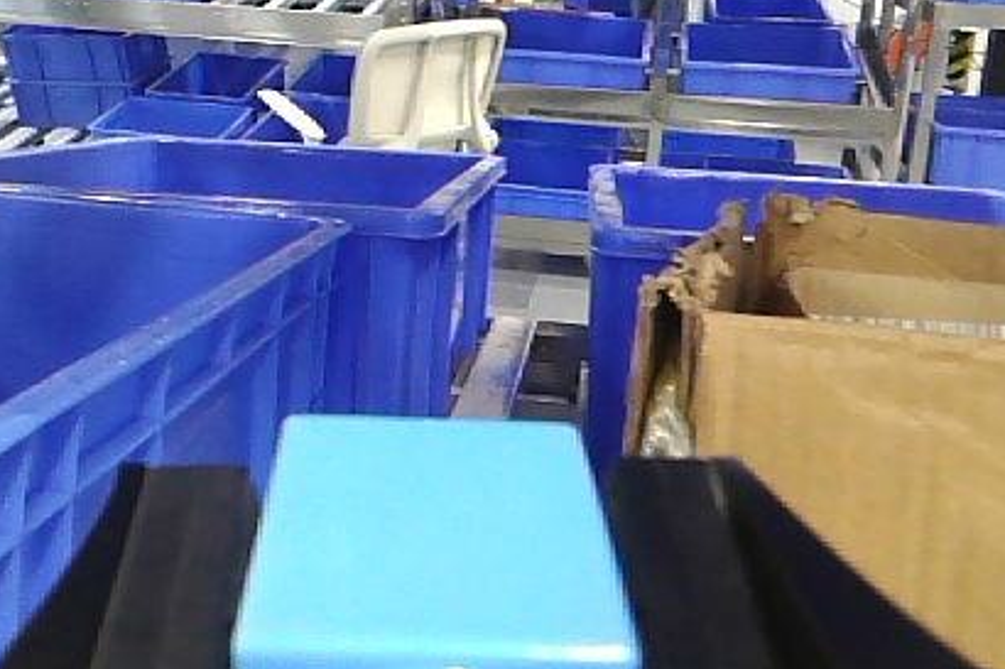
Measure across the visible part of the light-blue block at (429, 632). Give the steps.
Real span ≈ 2.9 cm
Opposite edges: (236, 632), (633, 632)
Apparent span = 633 − 236 = 397 px
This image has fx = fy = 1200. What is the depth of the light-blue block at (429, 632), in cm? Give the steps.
Depth = focal length × real span / apparent span = 1200 × 2.9 / 397 = 8.8 cm
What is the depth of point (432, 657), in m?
0.086
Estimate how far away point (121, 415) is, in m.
0.354
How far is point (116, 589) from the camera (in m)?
0.094
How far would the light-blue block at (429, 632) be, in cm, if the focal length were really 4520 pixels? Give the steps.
Depth = focal length × real span / apparent span = 4520 × 2.9 / 397 = 33.0 cm
